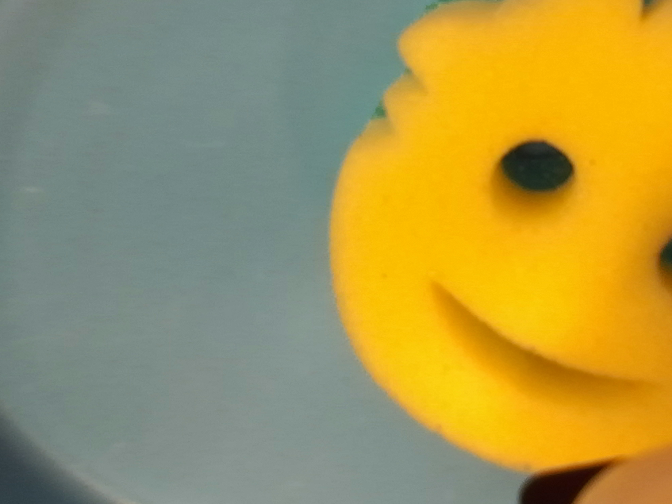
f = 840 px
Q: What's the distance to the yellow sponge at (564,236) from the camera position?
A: 0.150 metres or so.
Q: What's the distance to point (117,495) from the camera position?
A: 0.249 metres or so.
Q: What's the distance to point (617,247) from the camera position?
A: 0.150 metres or so.
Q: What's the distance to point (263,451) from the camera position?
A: 0.244 metres or so.
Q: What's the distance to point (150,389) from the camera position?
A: 0.229 metres or so.
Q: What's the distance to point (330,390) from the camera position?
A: 0.233 metres or so.
